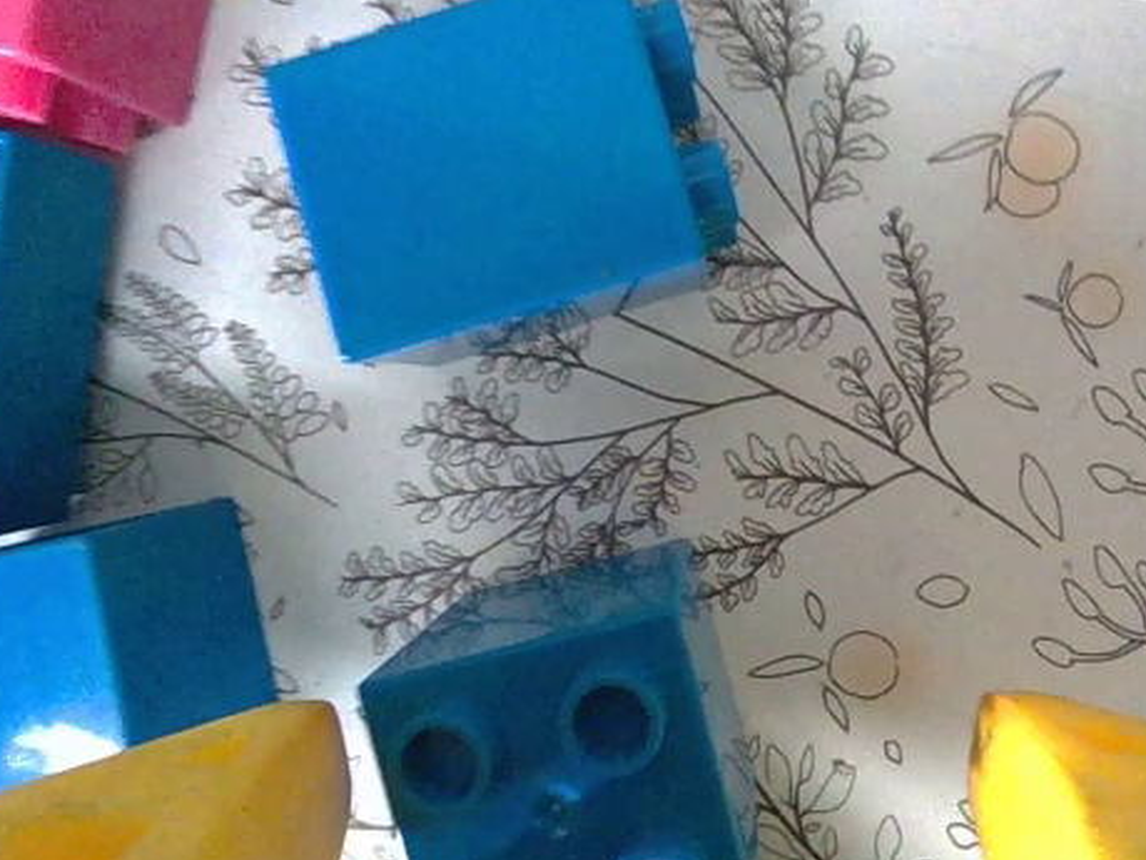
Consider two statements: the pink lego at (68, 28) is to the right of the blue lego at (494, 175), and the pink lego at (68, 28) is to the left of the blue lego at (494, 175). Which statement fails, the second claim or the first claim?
the first claim

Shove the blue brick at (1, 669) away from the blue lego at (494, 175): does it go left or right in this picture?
left

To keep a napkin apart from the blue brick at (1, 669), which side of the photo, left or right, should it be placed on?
right

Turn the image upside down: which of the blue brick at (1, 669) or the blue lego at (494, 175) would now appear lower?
the blue lego

